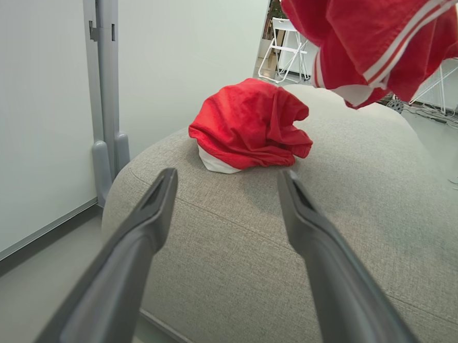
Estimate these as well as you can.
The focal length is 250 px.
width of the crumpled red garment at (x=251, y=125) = 0.16 m
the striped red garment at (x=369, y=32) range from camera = 0.21 m
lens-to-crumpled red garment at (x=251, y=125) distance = 0.32 m
